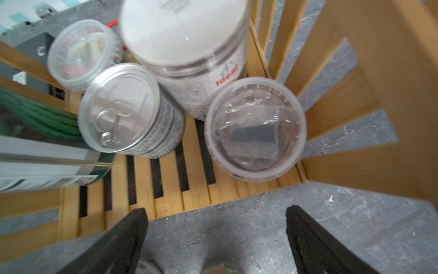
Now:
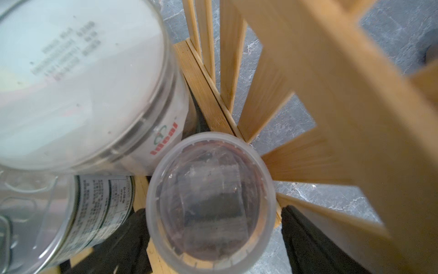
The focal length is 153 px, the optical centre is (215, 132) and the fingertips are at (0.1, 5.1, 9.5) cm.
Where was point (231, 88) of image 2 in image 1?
[283, 53]
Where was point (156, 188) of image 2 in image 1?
[213, 113]
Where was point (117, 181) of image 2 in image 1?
[177, 114]
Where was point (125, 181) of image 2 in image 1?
[180, 117]
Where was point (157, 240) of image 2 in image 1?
[210, 146]
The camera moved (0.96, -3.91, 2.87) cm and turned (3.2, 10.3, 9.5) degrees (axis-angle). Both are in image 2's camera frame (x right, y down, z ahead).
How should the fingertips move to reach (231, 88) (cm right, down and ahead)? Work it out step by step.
Match in image 1: (283, 53)
Lens distortion: small, but non-square pixels can throw off triangulation
Depth ≈ 13.6 cm
Right of the camera ≈ 1.4 cm
Down from the camera ≈ -3.7 cm
From the fingertips = (right, down, depth) − fingertips = (1.4, -3.7, 13.6) − (0.1, 5.1, 9.5) = (1.3, -8.8, 4.1) cm
Between the fingers? no
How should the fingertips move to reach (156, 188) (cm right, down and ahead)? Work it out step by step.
Match in image 1: (213, 113)
Lens distortion: small
Without the rotation = (213, 113) rotated by (-3.2, -10.3, -9.5) degrees = (183, 124)
Disparity in y = 124 − 188 = -64 px
Pixels from centre = 124 − 132 = -8 px
Depth = (focal length × move down − pixels from centre × move ahead) ÷ disparity = (153 × (-3.91) − (-8) × 2.87) ÷ (-64) = (-598.23 − (-22.96)) ÷ (-64) = -575.27 ÷ (-64) = 9.0 cm
Right of the camera ≈ -3.5 cm
Down from the camera ≈ 3.1 cm
From the fingertips = (right, down, depth) − fingertips = (-3.5, 3.1, 9.0) − (0.1, 5.1, 9.5) = (-3.6, -2.0, -0.5) cm
Between the fingers? no
